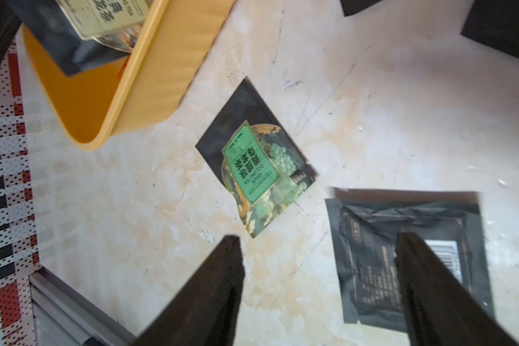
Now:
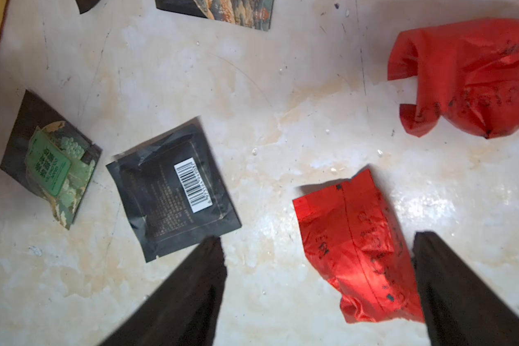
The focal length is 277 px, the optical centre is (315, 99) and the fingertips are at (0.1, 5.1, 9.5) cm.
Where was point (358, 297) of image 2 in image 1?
out of view
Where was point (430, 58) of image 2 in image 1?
out of view
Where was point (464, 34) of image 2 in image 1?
out of view
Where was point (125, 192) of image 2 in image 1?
[340, 238]
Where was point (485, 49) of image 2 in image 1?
out of view
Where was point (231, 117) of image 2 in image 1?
out of view
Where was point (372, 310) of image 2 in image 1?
out of view
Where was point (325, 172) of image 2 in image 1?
out of view
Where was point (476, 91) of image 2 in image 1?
out of view
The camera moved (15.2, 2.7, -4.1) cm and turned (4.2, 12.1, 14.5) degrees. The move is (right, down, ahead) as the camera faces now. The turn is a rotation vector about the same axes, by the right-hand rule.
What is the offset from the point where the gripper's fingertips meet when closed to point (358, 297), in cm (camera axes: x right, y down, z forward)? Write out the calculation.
Match in image 1: out of view, so can't triangulate
Estimated depth ~ 15.9 cm
Right of the camera ~ 2.5 cm
Down from the camera ~ 10.6 cm
From the fingertips = (right, down, depth) - fingertips = (2.5, 10.6, 15.9) - (0.1, 5.1, 9.5) = (2.4, 5.5, 6.4) cm
Between the fingers? no
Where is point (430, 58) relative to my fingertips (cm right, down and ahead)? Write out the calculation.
Match in image 1: out of view, so can't triangulate
Estimated depth ~ 12.1 cm
Right of the camera = (x - centre x) * depth / focal length = (430 - 315) * 12.1 / 277 = 5.0 cm
Down from the camera = (y - centre y) * depth / focal length = (58 - 99) * 12.1 / 277 = -1.8 cm
From the fingertips = (right, down, depth) - fingertips = (5.0, -1.8, 12.1) - (0.1, 5.1, 9.5) = (4.9, -6.9, 2.6) cm
Between the fingers? no
